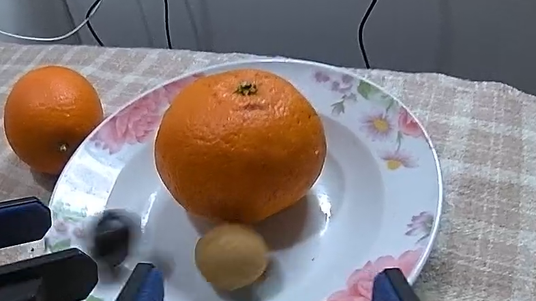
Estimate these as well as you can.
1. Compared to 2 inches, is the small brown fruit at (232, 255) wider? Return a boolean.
False
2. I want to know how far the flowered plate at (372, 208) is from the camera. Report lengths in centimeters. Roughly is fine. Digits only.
18
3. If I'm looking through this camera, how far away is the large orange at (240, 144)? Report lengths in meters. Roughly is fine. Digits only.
0.16
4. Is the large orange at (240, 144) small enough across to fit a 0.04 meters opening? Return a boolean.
False
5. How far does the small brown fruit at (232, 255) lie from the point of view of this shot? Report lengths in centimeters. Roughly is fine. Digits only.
16
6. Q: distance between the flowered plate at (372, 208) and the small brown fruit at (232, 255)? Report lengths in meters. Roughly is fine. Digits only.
0.06
